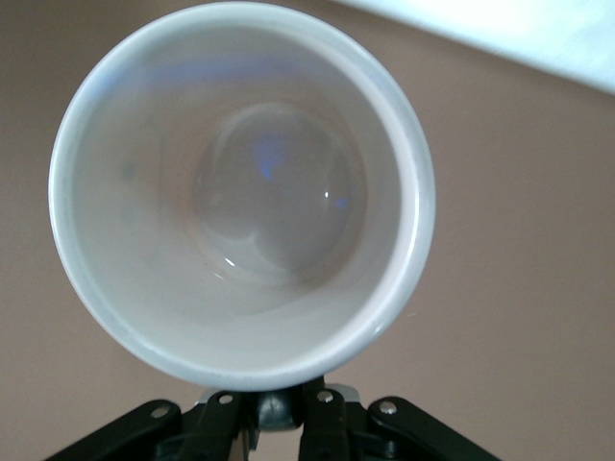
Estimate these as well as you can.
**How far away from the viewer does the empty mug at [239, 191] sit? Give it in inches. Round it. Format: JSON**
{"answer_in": 7}

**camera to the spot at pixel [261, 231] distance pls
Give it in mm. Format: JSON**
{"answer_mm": 174}

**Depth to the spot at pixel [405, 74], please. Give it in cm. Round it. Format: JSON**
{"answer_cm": 20}

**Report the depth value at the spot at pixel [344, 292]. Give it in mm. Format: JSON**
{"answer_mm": 121}

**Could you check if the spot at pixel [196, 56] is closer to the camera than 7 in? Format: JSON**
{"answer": true}

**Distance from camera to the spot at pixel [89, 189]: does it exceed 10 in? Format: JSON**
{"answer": false}

